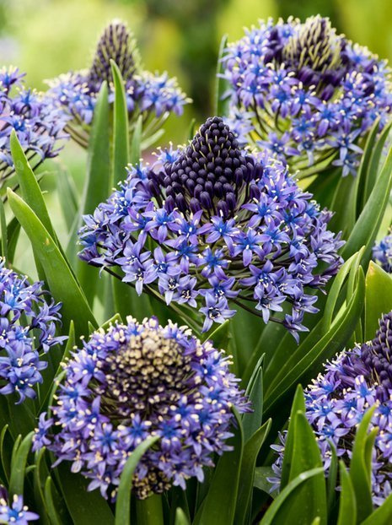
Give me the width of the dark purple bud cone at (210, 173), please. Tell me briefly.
I'd say 0.049 m.
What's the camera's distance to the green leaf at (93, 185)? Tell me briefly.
I'd say 0.769 m.
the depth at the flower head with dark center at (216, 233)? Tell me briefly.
Roughly 0.599 m from the viewpoint.
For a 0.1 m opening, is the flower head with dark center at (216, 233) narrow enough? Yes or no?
No.
